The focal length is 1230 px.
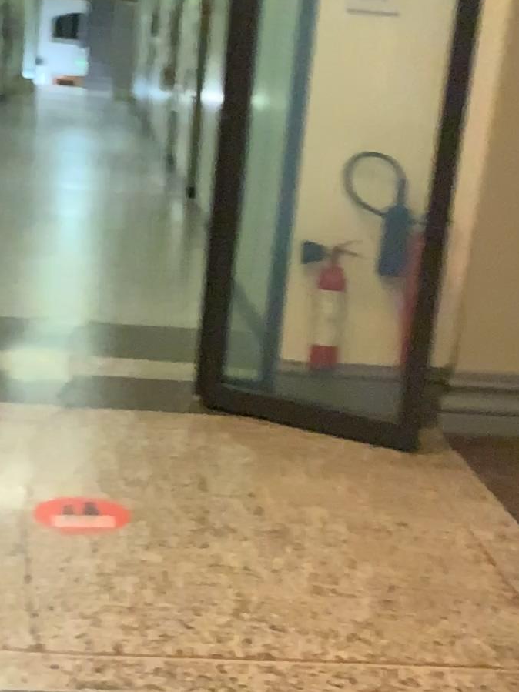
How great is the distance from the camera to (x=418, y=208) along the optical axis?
16.1ft

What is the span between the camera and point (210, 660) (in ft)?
9.58

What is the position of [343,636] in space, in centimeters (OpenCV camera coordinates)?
(21, 74, 311)

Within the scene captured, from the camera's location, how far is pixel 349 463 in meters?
4.43

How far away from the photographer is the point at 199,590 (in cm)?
329

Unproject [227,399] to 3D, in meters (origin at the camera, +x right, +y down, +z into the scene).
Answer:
(-0.13, 0.22, 4.95)

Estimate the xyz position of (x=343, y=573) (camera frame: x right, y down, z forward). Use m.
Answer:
(0.24, 0.65, 3.50)

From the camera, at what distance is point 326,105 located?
15.8 ft

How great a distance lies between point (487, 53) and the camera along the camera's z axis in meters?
4.75

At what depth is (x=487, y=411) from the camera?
4942 millimetres

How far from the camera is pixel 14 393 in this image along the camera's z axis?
4.74m

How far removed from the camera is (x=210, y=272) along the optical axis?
4.93m

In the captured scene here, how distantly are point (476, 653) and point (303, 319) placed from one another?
2.12 meters
